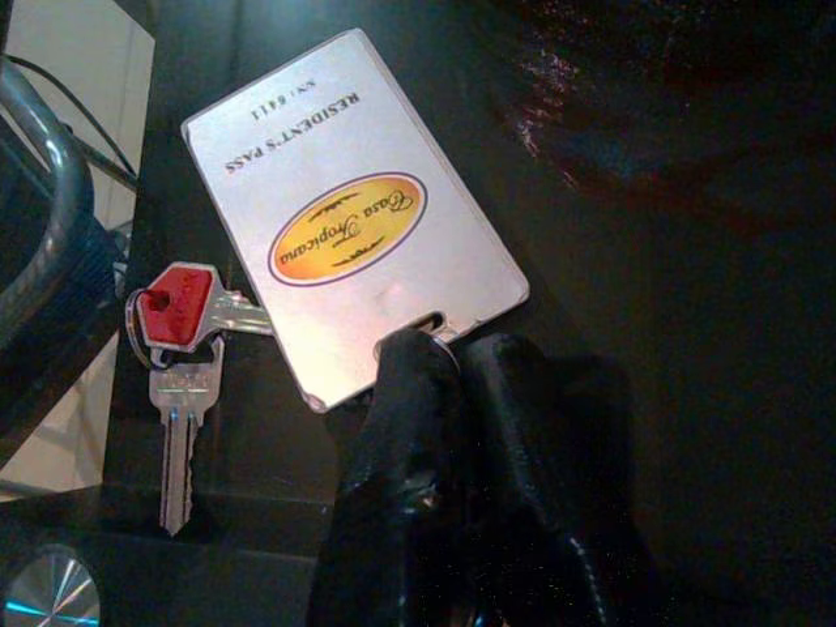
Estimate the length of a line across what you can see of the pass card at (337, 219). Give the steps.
Physical span: about 5.6 cm
Edges: (246, 269), (447, 159)
Span in pixels = sqrt((447 - 246)^2 + (269 - 159)^2) = 229 px
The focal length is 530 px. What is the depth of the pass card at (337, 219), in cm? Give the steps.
Distance from the camera = focal length * physical span / span in pixels = 530 * 5.6 / 229 = 13.0 cm
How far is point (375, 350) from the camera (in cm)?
11.3
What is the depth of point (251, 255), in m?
0.13
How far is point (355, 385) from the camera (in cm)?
11.6
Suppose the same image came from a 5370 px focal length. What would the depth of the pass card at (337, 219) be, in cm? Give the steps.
Distance from the camera = focal length * physical span / span in pixels = 5370 * 5.6 / 229 = 131.3 cm
